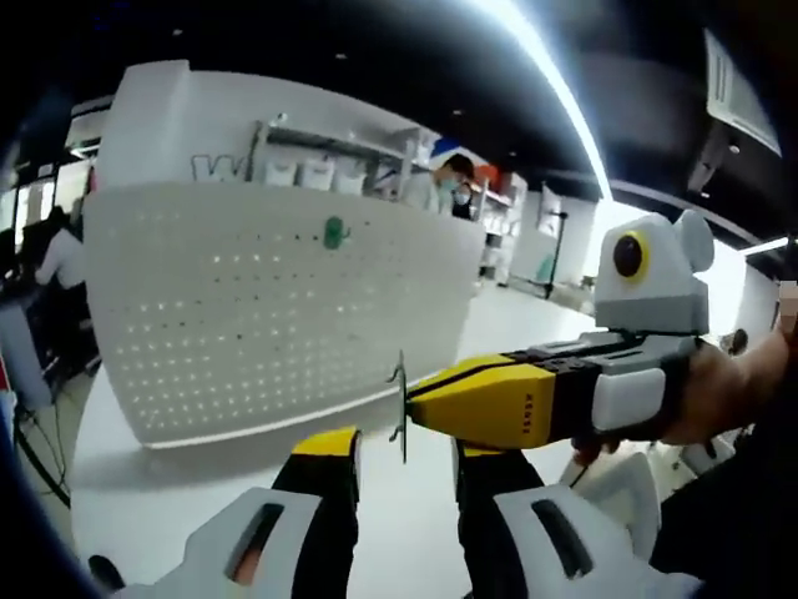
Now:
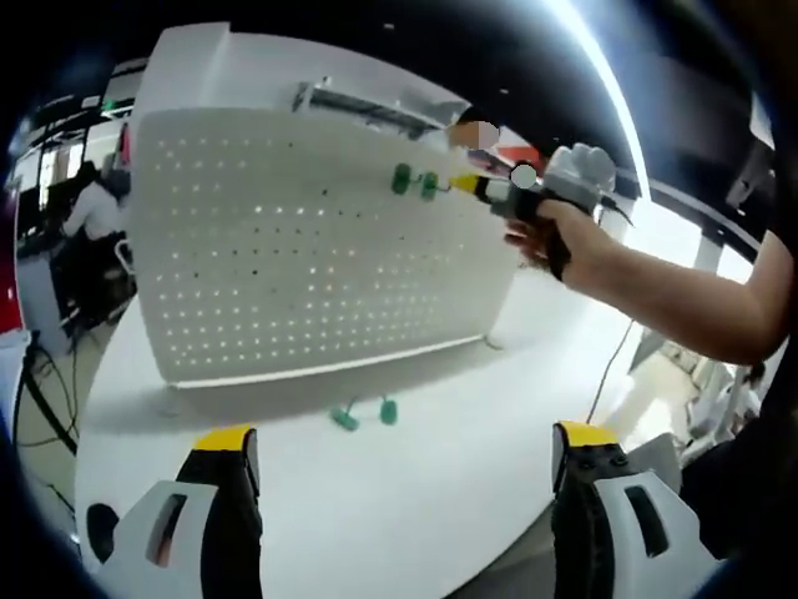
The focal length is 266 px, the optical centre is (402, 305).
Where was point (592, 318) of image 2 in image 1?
[563, 329]
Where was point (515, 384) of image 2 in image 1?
hidden
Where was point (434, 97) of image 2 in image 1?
[388, 126]
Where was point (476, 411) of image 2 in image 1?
[441, 449]
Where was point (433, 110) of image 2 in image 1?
[387, 139]
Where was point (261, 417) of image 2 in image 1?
[231, 473]
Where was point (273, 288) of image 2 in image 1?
[225, 354]
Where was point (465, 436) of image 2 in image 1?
[430, 476]
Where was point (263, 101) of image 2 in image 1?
[222, 142]
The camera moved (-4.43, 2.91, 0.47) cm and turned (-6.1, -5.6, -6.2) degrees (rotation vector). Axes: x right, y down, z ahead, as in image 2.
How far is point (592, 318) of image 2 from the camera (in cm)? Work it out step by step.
Same point in image 1: (563, 329)
Lens distortion: too large to triangulate
Estimated depth ≈ 110.2 cm
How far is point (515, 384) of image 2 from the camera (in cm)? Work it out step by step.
Same point in image 1: hidden, so can't triangulate
Estimated depth ≈ 50.7 cm
